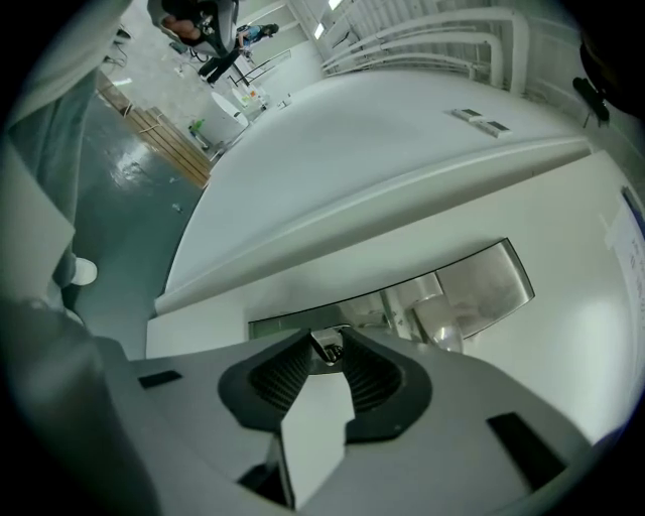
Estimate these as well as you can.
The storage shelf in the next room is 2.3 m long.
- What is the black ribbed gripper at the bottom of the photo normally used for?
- Grasping and holding objects
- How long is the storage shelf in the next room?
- The storage shelf in the next room is 2.3 m long.
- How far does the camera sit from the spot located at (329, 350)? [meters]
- I'd estimate 0.102 m.
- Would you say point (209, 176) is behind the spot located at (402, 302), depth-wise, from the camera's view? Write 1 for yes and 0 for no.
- 1
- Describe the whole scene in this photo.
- A wide-angle view looks past a gripper with black ribbed fingers toward a large white surface with a shiny inset panel. Thick white curved bars stand beyond it, and a dark greenish floor shows on the left. People and other items can be seen in the bright room in the background.
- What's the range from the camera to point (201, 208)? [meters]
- Depth: 0.742 m.
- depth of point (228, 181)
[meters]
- Depth: 0.695 m.
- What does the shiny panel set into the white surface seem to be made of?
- It seems to be made of polished metal.
